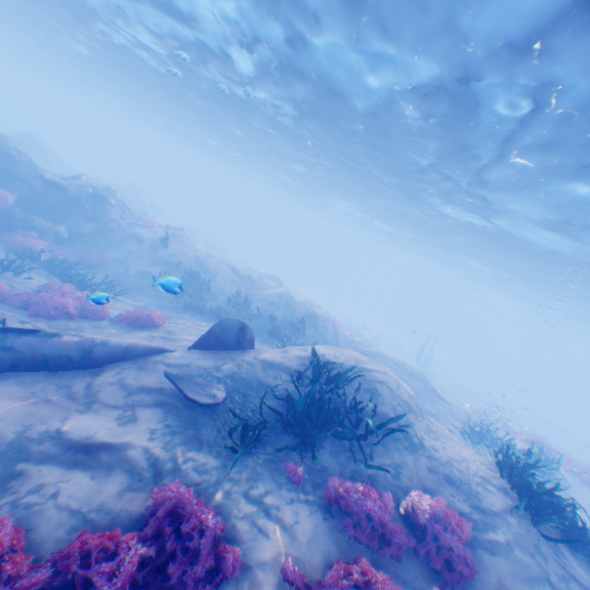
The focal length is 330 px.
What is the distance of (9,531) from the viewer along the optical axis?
12.9ft

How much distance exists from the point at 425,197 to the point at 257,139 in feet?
49.2

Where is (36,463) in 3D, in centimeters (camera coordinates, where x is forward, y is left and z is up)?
(506, 392, -255)

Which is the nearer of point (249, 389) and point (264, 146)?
point (249, 389)

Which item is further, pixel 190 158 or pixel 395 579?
pixel 190 158

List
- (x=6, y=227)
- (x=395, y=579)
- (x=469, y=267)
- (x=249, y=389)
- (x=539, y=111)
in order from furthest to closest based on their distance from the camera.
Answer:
(x=469, y=267) > (x=6, y=227) > (x=539, y=111) > (x=249, y=389) > (x=395, y=579)

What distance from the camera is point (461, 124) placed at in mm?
12875

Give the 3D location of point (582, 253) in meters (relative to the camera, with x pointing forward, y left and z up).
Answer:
(19.52, -17.31, 2.52)

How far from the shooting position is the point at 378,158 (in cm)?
1990

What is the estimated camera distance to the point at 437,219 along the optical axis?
2628cm

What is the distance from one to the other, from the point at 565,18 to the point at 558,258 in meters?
19.3

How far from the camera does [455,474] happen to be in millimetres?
7340

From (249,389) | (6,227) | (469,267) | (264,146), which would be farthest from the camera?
(469,267)

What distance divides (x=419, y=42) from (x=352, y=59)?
2977 millimetres

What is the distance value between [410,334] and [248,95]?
69.5m

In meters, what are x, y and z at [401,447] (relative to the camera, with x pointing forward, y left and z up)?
(7.42, -2.39, -3.42)

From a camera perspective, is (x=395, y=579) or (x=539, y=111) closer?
(x=395, y=579)

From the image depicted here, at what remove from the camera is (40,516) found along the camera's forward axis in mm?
4376

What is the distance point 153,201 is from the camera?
40617mm

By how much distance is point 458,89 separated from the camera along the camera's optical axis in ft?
36.4

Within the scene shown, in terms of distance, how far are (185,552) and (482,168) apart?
58.4 ft

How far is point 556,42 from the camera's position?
795cm

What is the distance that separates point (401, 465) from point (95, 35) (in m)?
30.3
